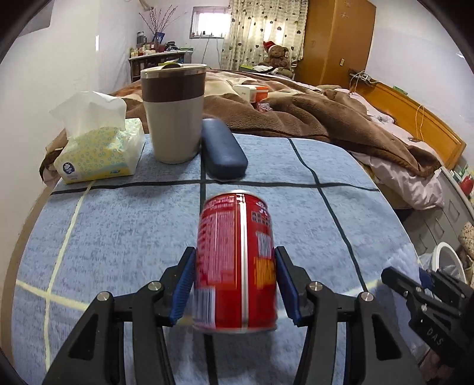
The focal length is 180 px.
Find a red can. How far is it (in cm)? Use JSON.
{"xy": [236, 277], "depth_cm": 8.2}
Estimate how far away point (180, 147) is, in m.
0.229
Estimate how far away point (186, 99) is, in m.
0.184
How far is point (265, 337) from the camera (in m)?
0.113
